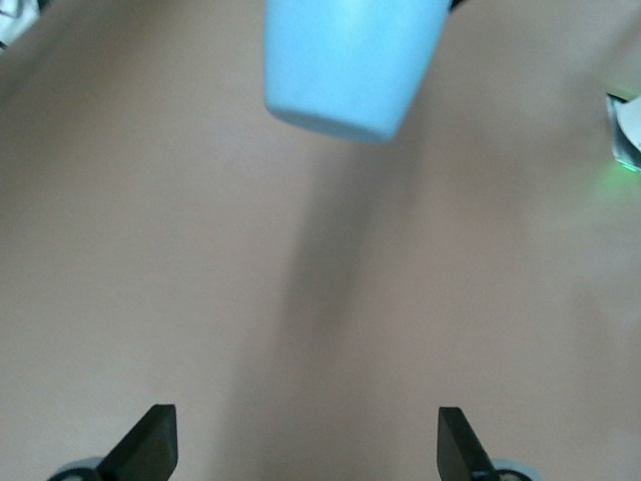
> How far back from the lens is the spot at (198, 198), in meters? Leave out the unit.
0.533
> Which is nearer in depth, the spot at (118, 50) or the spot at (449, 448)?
spot at (449, 448)
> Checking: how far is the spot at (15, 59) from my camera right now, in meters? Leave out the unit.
0.551
